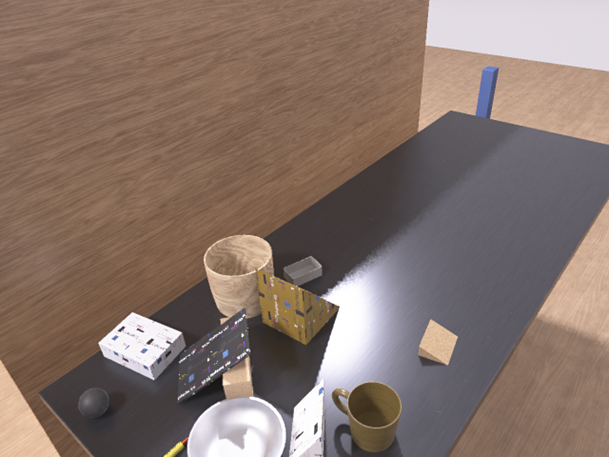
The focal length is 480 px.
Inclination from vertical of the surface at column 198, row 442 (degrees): 42 deg
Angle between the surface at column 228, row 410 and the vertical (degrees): 43 deg
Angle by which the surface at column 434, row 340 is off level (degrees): 23 deg
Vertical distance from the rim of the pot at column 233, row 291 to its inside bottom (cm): 10.2 cm
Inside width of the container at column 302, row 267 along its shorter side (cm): 3.8 cm
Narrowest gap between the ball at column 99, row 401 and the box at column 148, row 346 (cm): 6.1 cm
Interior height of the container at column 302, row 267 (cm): 2.0 cm
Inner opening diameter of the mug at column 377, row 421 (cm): 7.0 cm
